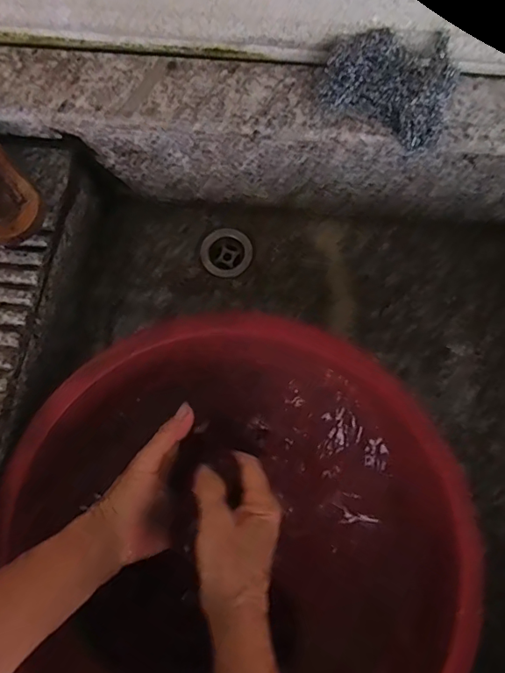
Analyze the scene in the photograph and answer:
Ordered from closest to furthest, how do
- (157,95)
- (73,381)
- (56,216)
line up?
(157,95) < (73,381) < (56,216)

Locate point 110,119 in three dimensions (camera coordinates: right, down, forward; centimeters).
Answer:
(-10.8, -16.6, 38.9)

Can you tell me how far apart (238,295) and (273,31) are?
0.27 meters

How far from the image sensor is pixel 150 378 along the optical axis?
0.48 meters

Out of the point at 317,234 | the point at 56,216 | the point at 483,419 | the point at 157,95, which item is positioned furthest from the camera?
the point at 317,234

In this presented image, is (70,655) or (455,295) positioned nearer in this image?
(70,655)

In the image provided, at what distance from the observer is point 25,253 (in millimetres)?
458

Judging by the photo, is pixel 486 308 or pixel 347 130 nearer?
pixel 347 130

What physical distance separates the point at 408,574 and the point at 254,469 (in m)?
0.18

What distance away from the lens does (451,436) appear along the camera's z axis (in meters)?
0.53

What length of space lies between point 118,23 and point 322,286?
0.32 meters

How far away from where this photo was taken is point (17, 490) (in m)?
0.41

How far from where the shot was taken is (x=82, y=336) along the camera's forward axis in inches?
21.58

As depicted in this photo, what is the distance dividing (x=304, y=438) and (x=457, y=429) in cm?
17.0

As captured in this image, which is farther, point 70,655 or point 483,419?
point 483,419

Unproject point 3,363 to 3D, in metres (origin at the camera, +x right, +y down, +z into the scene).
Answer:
(-0.205, 0.022, 0.419)

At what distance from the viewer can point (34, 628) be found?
1.062ft

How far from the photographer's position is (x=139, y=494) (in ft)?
1.30

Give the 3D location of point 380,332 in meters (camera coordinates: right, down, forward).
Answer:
(0.140, -0.004, 0.559)

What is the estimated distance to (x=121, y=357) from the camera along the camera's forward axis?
0.43 metres

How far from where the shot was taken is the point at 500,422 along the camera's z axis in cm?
53.3

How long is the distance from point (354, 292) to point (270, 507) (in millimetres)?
286

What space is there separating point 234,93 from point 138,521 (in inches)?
13.31
